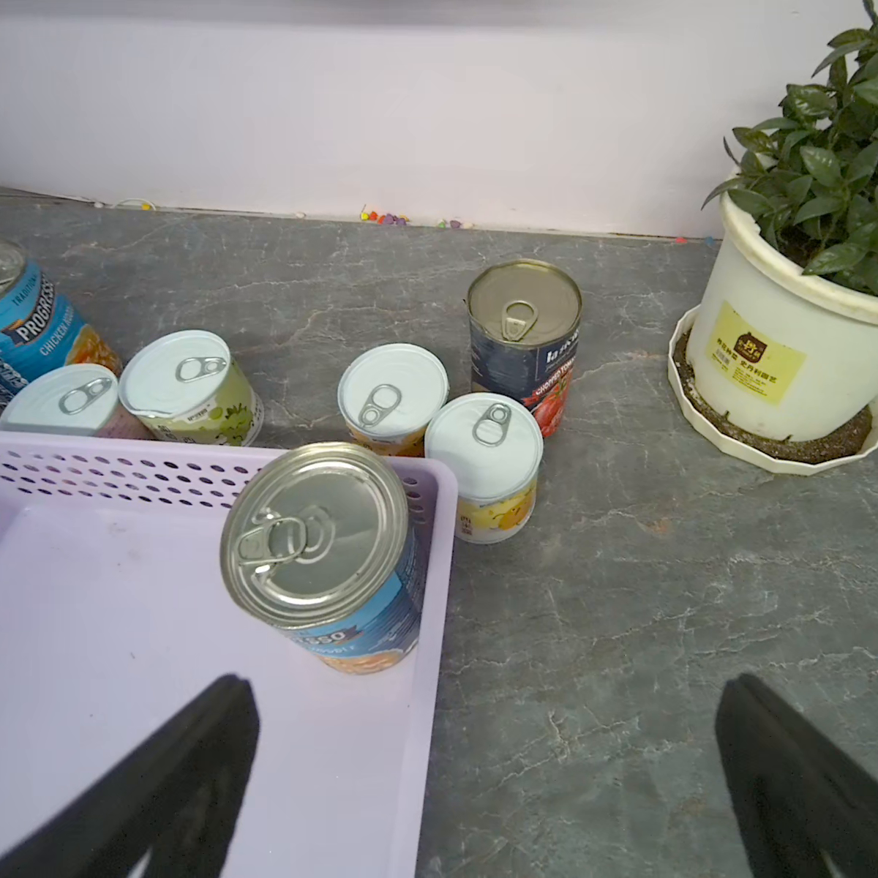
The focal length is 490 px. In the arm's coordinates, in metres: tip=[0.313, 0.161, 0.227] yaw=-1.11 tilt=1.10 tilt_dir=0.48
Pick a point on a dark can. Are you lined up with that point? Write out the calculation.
Dark can: pixel (524, 297)
Going straight down, the gripper lands at: (493, 776)
Offset right in the image ≈ 0.021 m
Offset up in the image ≈ 0.235 m
Image right, in the arm's axes = (cos(yaw), sin(yaw)) = (cos(-1.11), sin(-1.11)) = (0.445, -0.896)
Image up, in the arm's axes = (-sin(yaw), cos(yaw)) = (0.896, 0.445)
Move = offset right × image right + offset up × image up = 0.021 × (0.445, -0.896) + 0.235 × (0.896, 0.445) = (0.220, 0.086) m
New position = tip + move = (0.313, 0.161) + (0.220, 0.086) = (0.533, 0.247) m
Distance to move = √(0.220² + 0.086²) = 0.236 m
Lined up (within 0.02 m)? 0.236 ≥ 0.02, so no
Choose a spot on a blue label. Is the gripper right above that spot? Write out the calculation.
Blue label: pixel (368, 642)
Going straight down, the gripper lands at: (493, 776)
Offset right in the image ≈ -0.061 m
Offset up in the image ≈ 0.047 m
Image right, in the arm's axes = (cos(yaw), sin(yaw)) = (cos(-1.11), sin(-1.11)) = (0.445, -0.896)
Image up, in the arm's axes = (-sin(yaw), cos(yaw)) = (0.896, 0.445)
Move = offset right × image right + offset up × image up = -0.061 × (0.445, -0.896) + 0.047 × (0.896, 0.445) = (0.015, 0.076) m
New position = tip + move = (0.313, 0.161) + (0.015, 0.076) = (0.328, 0.237) m
Distance to move = √(0.015² + 0.076²) = 0.077 m
Lined up (within 0.02 m)? 0.077 ≥ 0.02, so no
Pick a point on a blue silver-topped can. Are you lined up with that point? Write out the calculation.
Blue silver-topped can: pixel (319, 546)
Going straight down, the gripper lands at: (493, 776)
Offset right in the image ≈ -0.077 m
Offset up in the image ≈ 0.074 m
Image right, in the arm's axes = (cos(yaw), sin(yaw)) = (cos(-1.11), sin(-1.11)) = (0.445, -0.896)
Image up, in the arm's axes = (-sin(yaw), cos(yaw)) = (0.896, 0.445)
Move = offset right × image right + offset up × image up = -0.077 × (0.445, -0.896) + 0.074 × (0.896, 0.445) = (0.032, 0.102) m
New position = tip + move = (0.313, 0.161) + (0.032, 0.102) = (0.345, 0.263) m
Distance to move = √(0.032² + 0.102²) = 0.107 m
Lined up (within 0.02 m)? 0.107 ≥ 0.02, so no
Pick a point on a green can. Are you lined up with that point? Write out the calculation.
Green can: pixel (187, 391)
Going straight down, the gripper lands at: (493, 776)
Offset right in the image ≈ -0.210 m
Offset up in the image ≈ 0.200 m
Image right, in the arm's axes = (cos(yaw), sin(yaw)) = (cos(-1.11), sin(-1.11)) = (0.445, -0.896)
Image up, in the arm's axes = (-sin(yaw), cos(yaw)) = (0.896, 0.445)
Move = offset right × image right + offset up × image up = -0.210 × (0.445, -0.896) + 0.200 × (0.896, 0.445) = (0.086, 0.277) m
New position = tip + move = (0.313, 0.161) + (0.086, 0.277) = (0.399, 0.438) m
Distance to move = √(0.086² + 0.277²) = 0.290 m
Lined up (within 0.02 m)? 0.290 ≥ 0.02, so no
